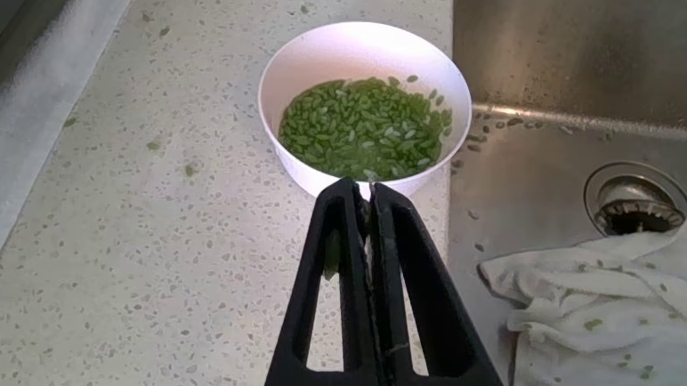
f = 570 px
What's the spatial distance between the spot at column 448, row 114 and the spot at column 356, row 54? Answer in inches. I'd say 3.0 inches.
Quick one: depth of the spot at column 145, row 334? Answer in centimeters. 31.2 centimeters.
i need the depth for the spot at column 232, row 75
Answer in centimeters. Its depth is about 41.5 centimeters.
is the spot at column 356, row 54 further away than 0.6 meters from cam No
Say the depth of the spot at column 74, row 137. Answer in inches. Approximately 15.0 inches.
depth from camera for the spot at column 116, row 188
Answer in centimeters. Roughly 36.2 centimeters from the viewpoint.
